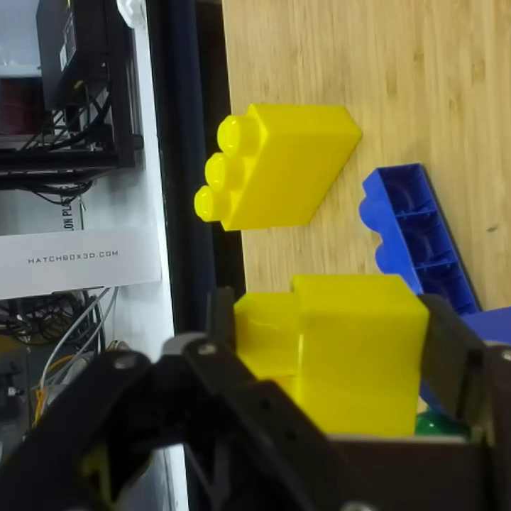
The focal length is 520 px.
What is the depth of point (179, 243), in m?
0.672
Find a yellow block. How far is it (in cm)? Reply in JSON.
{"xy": [288, 143], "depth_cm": 35.2}
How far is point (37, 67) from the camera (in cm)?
102.5
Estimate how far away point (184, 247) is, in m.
0.674
